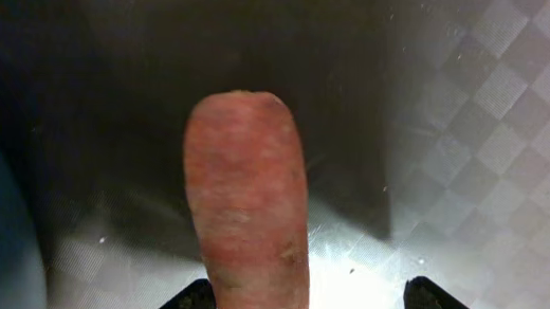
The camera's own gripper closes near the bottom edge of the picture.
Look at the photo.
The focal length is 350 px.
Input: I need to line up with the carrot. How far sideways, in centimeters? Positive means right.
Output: -1.4
